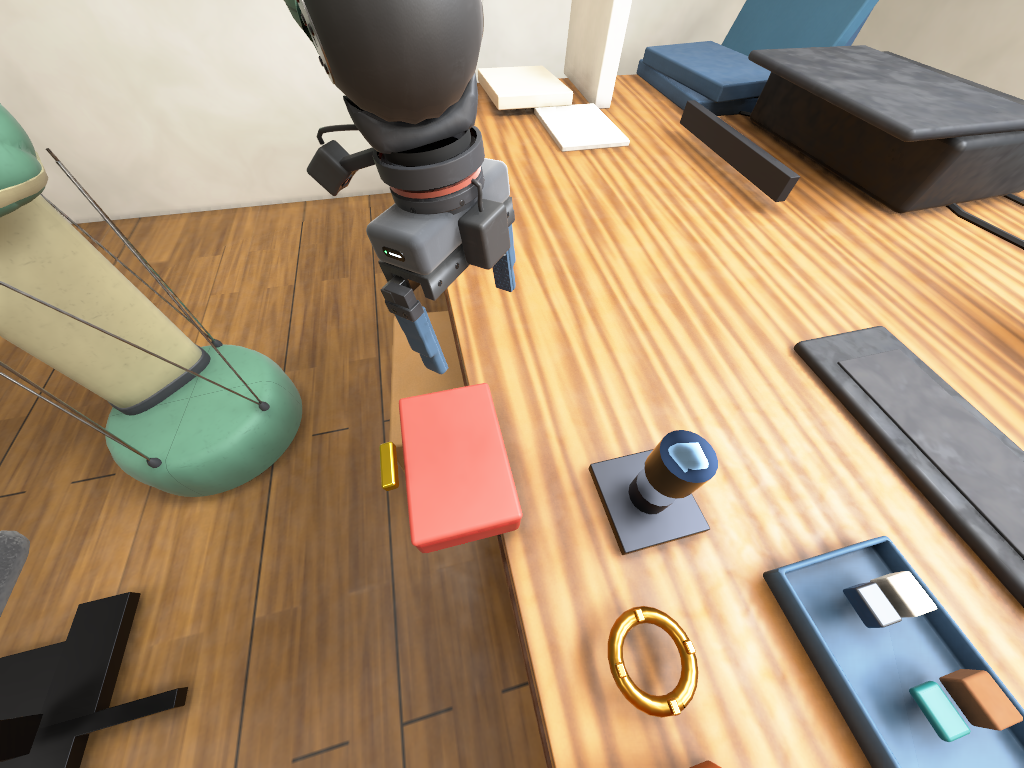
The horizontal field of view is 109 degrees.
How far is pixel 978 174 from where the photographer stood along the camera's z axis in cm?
89.5

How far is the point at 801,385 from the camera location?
0.623 meters

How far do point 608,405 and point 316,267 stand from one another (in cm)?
190.7

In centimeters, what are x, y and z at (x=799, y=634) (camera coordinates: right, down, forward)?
(32.4, 28.2, 41.3)

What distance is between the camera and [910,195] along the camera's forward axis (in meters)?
0.907

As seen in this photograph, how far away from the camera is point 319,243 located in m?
2.051

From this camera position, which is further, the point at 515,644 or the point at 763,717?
the point at 515,644

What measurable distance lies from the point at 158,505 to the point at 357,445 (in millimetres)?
643

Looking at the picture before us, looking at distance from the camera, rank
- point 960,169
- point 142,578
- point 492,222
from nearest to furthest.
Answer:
1. point 492,222
2. point 960,169
3. point 142,578

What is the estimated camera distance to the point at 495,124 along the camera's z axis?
1195 mm

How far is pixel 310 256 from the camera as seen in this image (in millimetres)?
1983

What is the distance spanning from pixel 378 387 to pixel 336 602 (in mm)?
765

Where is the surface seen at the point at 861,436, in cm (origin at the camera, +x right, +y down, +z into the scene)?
(54.4, 8.2, 57.0)

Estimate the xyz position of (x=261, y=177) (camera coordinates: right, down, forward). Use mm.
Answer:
(-1458, -1202, 2131)

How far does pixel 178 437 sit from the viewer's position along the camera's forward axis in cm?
112.5

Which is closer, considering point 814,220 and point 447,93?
point 447,93

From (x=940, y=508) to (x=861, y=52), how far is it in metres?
1.387

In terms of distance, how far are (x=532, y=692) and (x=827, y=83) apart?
57.05 inches

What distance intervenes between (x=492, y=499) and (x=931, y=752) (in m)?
0.494

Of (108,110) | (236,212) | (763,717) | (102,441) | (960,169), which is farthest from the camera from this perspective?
(236,212)

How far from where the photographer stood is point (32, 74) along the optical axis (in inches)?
63.37

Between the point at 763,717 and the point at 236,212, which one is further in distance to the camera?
the point at 236,212

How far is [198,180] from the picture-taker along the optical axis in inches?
81.42
